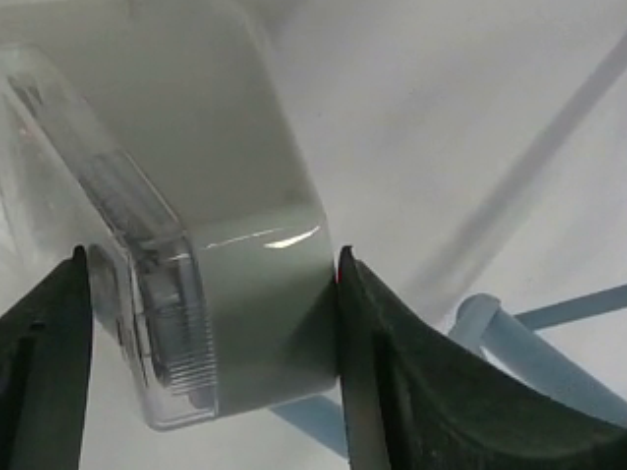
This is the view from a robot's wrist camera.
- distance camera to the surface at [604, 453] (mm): 43
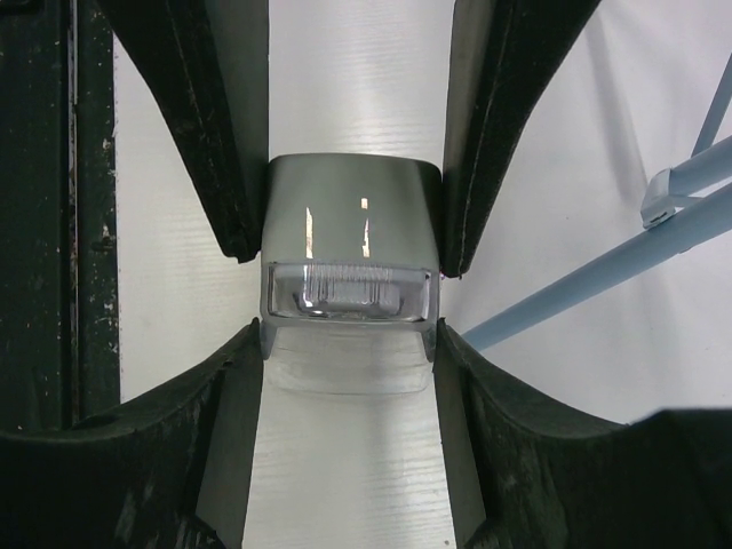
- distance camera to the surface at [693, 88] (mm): 319
